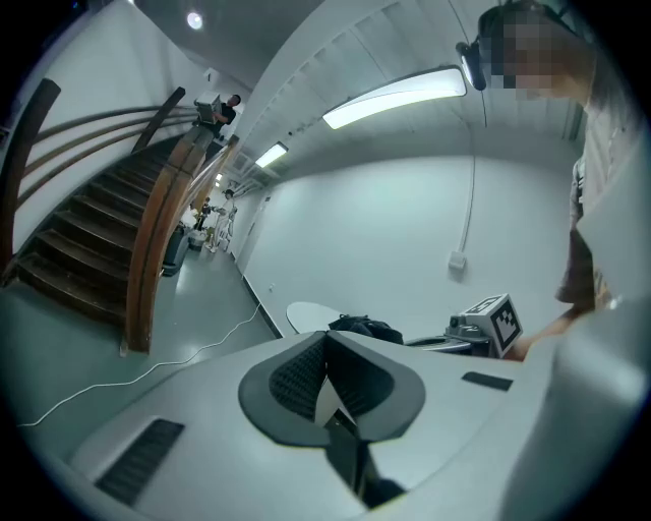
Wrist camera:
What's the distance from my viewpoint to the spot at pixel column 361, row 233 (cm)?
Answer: The depth is 125.7 centimeters.
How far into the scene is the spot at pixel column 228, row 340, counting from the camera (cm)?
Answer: Estimated at 113.6 centimeters.
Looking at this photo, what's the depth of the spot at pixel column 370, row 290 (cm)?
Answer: Maybe 104.3 centimeters.
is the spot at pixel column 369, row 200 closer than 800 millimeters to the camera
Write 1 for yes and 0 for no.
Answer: 0
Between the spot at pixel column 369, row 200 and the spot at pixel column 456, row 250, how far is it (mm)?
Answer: It comes to 826 millimeters.
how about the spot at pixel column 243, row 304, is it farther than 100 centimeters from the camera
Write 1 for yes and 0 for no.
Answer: 1
